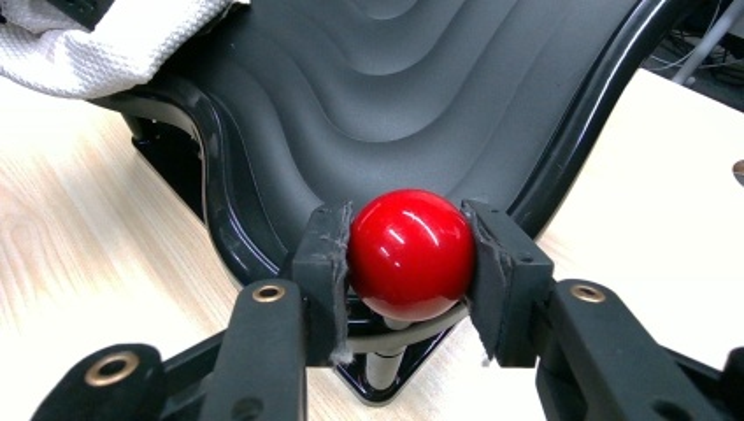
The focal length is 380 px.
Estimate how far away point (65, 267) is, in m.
0.24
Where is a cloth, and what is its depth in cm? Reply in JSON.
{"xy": [71, 62], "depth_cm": 17.2}
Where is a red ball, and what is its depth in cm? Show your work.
Position in the image: (411, 244)
Edges: (411, 190), (411, 320)
Apparent size = 320 - 190 = 130 px
Physical size ≈ 3.1 cm
Distance = focal length * physical size / apparent size = 380 * 3.1 / 130 = 9.1 cm
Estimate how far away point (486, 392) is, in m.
0.20
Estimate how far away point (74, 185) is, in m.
0.28
